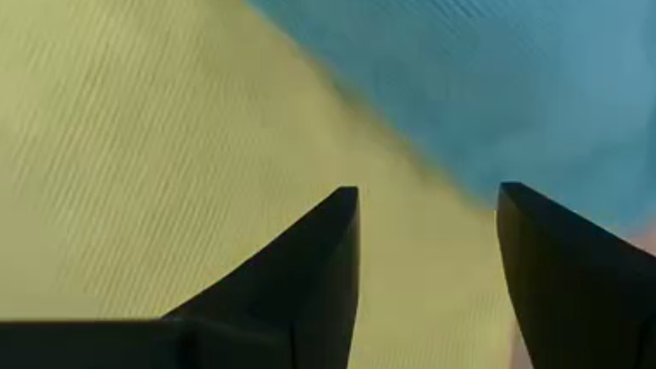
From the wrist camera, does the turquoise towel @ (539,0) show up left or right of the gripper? right
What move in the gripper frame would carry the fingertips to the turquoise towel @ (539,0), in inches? right: 1.5 inches, up: 1.2 inches, forward: 2.7 inches
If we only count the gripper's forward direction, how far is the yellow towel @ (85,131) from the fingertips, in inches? approximately 1.8 inches
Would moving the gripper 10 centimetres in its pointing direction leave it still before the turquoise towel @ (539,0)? no
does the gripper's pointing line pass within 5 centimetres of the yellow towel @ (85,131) no
